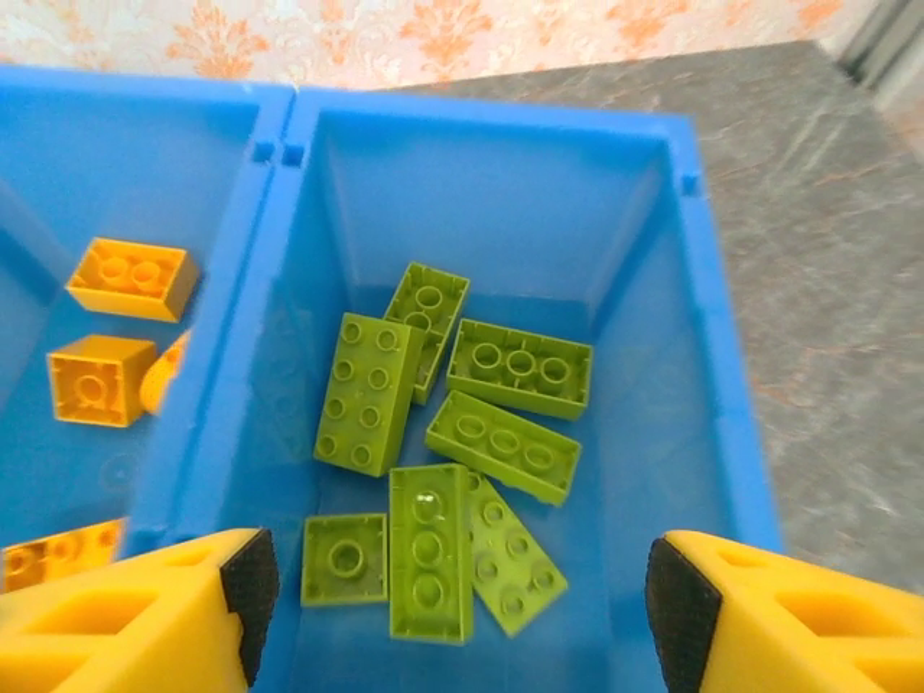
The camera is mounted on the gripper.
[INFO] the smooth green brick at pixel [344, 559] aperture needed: 3 centimeters.
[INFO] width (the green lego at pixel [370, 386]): 3 centimeters.
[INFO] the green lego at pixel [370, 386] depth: 23 centimeters.
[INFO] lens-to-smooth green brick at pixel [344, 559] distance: 22 centimeters.
